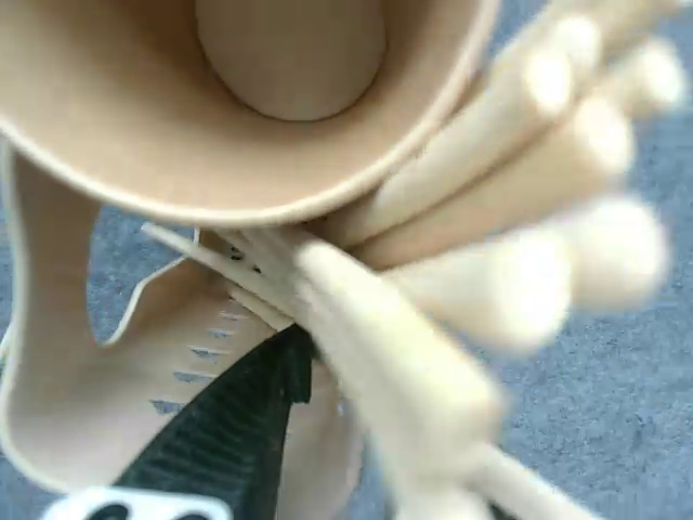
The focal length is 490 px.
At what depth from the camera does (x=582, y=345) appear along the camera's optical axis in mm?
237

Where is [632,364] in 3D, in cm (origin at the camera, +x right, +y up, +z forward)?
(13.6, -5.1, 24.1)

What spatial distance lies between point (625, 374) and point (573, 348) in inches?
1.26

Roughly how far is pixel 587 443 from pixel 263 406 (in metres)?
0.225

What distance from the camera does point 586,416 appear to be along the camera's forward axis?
255mm

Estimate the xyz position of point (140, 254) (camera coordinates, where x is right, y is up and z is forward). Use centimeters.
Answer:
(-10.2, 0.3, 23.1)

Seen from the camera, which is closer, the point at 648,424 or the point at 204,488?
the point at 204,488

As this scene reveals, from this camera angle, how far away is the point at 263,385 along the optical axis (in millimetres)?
107

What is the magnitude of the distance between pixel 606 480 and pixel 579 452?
0.027m

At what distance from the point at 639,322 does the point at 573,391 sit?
0.155 ft

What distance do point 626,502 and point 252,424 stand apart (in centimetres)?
27.1

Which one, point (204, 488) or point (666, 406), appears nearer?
point (204, 488)

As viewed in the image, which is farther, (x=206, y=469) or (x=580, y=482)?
(x=580, y=482)

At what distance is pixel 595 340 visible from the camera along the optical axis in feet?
0.773

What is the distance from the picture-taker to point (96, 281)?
23.5cm

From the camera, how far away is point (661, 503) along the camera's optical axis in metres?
0.277

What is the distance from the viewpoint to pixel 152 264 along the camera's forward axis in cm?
23.4

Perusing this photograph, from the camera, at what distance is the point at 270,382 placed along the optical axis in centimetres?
10.9

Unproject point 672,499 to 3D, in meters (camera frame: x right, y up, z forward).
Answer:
(0.180, -0.136, 0.276)

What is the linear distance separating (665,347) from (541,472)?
94mm

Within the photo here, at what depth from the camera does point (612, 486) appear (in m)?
0.273
